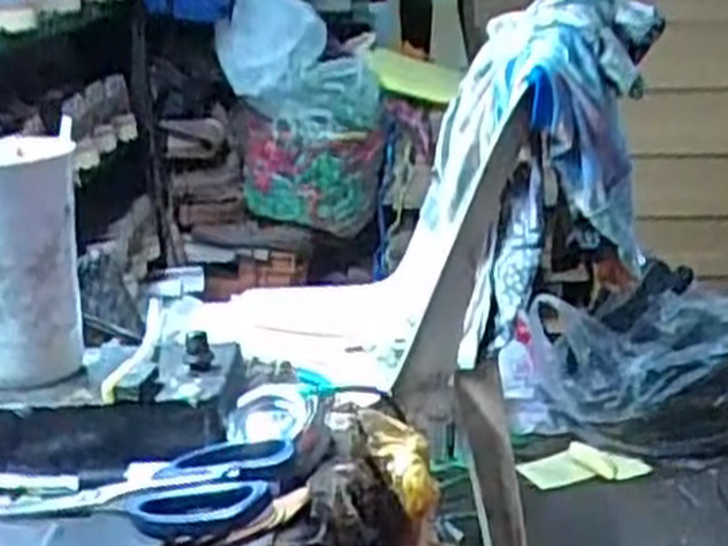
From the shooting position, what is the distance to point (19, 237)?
0.573 meters

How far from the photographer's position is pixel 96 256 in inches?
55.89

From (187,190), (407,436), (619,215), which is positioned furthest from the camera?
(187,190)

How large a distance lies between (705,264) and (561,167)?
3.364ft

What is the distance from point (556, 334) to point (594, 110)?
84.9cm

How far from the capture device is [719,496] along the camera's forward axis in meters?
1.587

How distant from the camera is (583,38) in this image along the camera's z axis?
3.228ft

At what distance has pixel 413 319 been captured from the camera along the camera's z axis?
1234 millimetres

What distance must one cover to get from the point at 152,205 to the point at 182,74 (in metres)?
0.236

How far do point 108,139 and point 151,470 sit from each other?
1.144m

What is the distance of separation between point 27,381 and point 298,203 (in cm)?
137.2

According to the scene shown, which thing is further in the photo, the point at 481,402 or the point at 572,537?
the point at 572,537

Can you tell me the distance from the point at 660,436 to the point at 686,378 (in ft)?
0.354

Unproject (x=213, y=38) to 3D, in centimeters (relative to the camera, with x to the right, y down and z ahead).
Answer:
(-26.3, -40.9, 179.1)

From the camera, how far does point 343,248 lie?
207.7 centimetres

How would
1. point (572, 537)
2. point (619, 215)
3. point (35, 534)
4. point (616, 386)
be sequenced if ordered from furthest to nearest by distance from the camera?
point (616, 386) > point (572, 537) > point (619, 215) > point (35, 534)

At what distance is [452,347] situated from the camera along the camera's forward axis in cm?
112.4

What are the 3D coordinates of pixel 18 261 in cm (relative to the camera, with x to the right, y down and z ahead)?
(-19.3, -0.6, 57.3)

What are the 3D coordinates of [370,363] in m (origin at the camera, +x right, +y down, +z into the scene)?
(0.008, 0.110, 1.241)

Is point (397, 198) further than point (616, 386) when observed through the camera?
Yes

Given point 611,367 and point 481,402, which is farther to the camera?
point 611,367

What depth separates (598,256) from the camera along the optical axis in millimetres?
1070

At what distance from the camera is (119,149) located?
169.4 centimetres
